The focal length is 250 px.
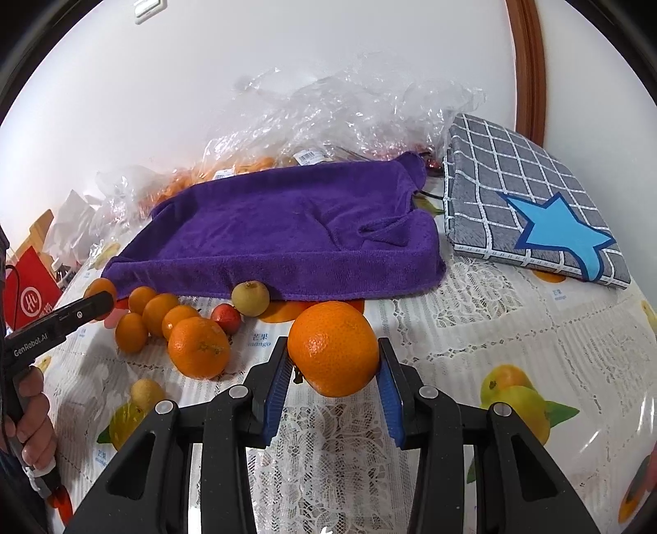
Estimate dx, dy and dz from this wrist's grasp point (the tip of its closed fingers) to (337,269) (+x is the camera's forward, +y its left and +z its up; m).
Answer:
(0.040, -0.002, 0.043)

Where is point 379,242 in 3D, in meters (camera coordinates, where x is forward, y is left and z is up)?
(0.218, -0.040, 0.032)

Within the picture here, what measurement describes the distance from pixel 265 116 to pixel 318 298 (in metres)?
0.390

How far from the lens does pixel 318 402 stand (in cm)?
13.0

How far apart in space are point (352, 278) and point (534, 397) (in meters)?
0.147

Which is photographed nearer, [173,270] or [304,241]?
[173,270]

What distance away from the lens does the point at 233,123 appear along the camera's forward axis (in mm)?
384

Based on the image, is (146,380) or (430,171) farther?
(430,171)

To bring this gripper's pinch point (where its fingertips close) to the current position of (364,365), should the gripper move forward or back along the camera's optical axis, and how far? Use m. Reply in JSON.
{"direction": "back", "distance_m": 0.035}

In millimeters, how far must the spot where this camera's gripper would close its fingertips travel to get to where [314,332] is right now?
37

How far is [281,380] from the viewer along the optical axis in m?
0.088

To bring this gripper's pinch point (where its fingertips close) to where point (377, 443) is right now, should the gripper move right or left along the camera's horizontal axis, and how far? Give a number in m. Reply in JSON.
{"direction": "right", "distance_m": 0.022}

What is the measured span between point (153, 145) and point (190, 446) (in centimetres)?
64.3

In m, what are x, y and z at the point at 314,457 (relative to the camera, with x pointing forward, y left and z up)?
(0.106, 0.010, -0.091)

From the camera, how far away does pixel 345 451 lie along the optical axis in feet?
0.352

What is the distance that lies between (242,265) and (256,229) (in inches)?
4.13

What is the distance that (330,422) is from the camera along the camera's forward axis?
0.121 m

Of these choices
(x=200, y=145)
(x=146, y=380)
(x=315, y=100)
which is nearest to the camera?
(x=146, y=380)

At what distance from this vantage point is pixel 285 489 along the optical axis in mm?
92

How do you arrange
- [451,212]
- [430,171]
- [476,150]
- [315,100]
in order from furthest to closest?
[315,100]
[430,171]
[476,150]
[451,212]

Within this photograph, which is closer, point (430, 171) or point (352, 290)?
point (352, 290)

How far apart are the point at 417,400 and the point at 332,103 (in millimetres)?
437

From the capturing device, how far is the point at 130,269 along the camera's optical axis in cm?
20.1

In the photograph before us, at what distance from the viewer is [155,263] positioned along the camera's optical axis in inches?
7.59

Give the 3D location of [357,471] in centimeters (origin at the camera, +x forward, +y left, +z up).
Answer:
(9.8, -1.2, -9.4)

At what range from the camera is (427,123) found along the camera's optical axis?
0.927 feet

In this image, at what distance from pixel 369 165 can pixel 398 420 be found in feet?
1.005
